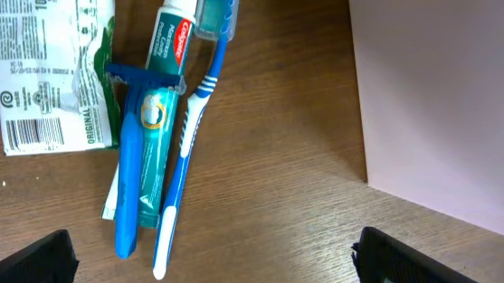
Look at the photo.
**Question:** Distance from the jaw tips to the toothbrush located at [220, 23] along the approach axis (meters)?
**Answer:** About 0.109 meters, forward only.

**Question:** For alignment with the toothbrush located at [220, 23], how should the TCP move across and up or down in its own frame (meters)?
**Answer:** It's 0.002 meters to the right and 0.059 meters up in the gripper's frame.

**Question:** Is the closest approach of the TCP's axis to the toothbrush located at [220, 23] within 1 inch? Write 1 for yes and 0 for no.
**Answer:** 0

